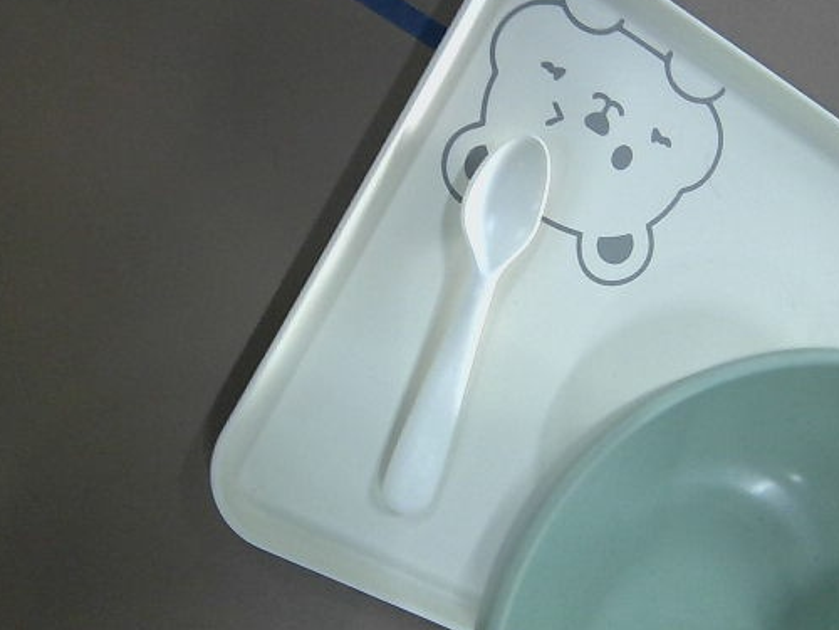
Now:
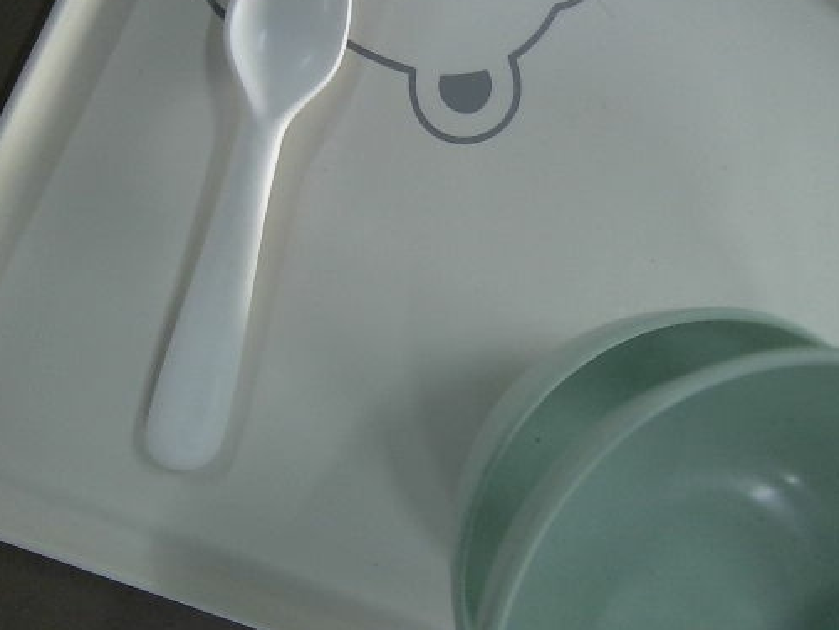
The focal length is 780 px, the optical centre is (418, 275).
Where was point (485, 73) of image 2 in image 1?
[630, 236]
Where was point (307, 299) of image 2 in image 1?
[496, 393]
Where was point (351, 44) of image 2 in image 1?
[542, 218]
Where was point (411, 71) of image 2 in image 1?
[579, 234]
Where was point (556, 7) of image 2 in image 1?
[681, 190]
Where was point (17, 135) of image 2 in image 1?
[320, 279]
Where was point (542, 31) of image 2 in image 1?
[670, 207]
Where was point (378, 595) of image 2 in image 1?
hidden
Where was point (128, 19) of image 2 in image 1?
[393, 198]
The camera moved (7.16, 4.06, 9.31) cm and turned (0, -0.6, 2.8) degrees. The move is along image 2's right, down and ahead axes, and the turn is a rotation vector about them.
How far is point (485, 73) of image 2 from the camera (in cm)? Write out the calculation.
In image 1: (630, 236)
Lens distortion: small
With the camera's turn undone = (630, 236) rotated by (0, 0.6, -2.8) degrees = (637, 225)
Shift in x = 637 − 485 = 152 px
Pixels from centre = 637 − 418 = 219 px
Depth = (focal length × move right − pixels from centre × move ahead) ÷ shift = (780 × 7.16 − 219 × 9.31) ÷ 152 = (5584.8 − 2038.89) ÷ 152 = 3545.91 ÷ 152 = 23.3 cm
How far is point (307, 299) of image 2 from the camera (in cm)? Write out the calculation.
In image 1: (496, 393)
Lens distortion: small
With the camera's turn undone = (496, 393) rotated by (0, 0.6, -2.8) degrees = (510, 389)
Shift in x = 510 − 307 = 203 px
Pixels from centre = 510 − 418 = 92 px
Depth = (focal length × move right − pixels from centre × move ahead) ÷ shift = (780 × 7.16 − 92 × 9.31) ÷ 203 = (5584.8 − 856.52) ÷ 203 = 4728.28 ÷ 203 = 23.3 cm
